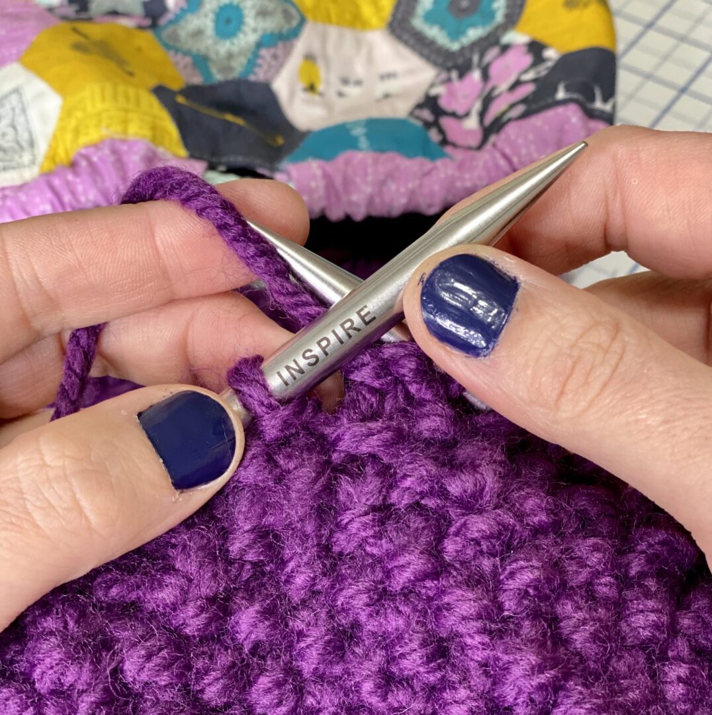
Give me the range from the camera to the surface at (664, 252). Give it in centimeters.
About 21.5 cm from the camera.
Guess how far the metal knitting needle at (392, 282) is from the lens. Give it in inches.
7.4 in, roughly.
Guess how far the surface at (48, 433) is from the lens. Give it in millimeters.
Estimated at 184 mm.
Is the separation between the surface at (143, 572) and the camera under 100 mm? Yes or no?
no
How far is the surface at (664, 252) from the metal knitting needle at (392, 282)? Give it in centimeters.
Around 5.9 cm, point to point.
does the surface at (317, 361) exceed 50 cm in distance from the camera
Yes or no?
no
